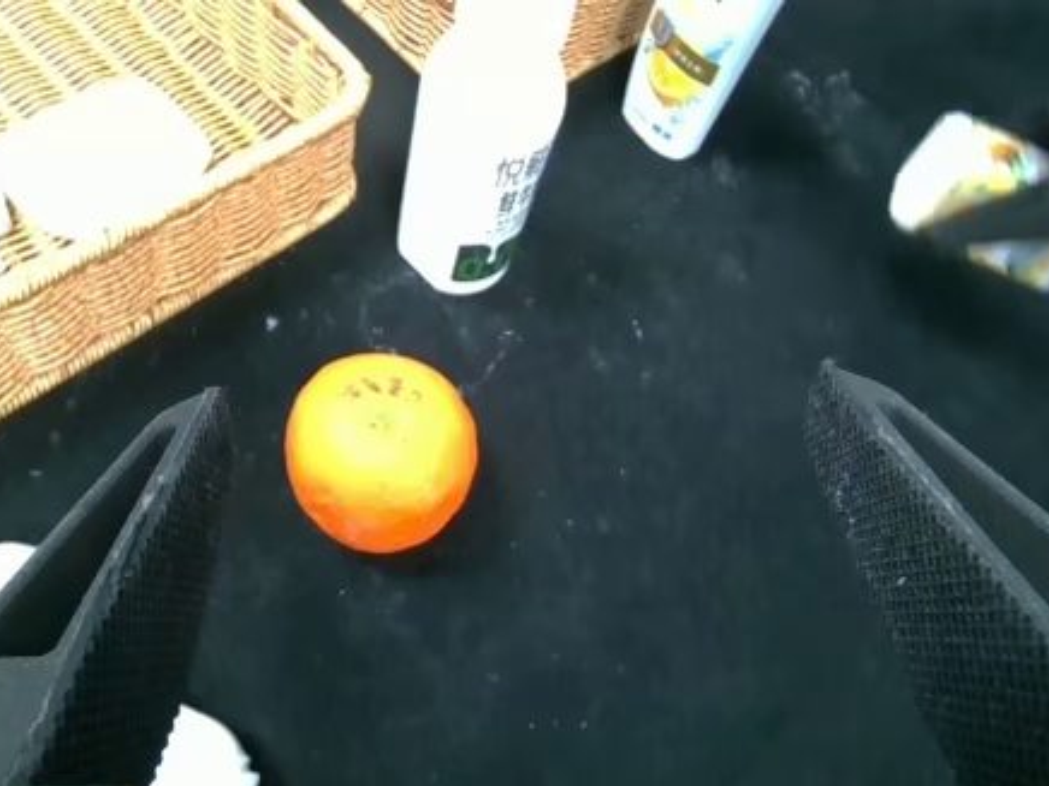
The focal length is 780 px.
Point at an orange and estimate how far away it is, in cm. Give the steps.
Position in the image: (383, 429)
Edges: (382, 354), (382, 551)
Size in pixels = 551 - 354 = 197 px
True size: about 7.2 cm
Depth = focal length * true size / size in pixels = 780 * 7.2 / 197 = 28.5 cm
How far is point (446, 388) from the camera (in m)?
0.285
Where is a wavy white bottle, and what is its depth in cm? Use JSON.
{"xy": [496, 82], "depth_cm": 28.7}
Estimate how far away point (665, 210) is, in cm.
43.0
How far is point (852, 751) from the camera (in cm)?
31.3
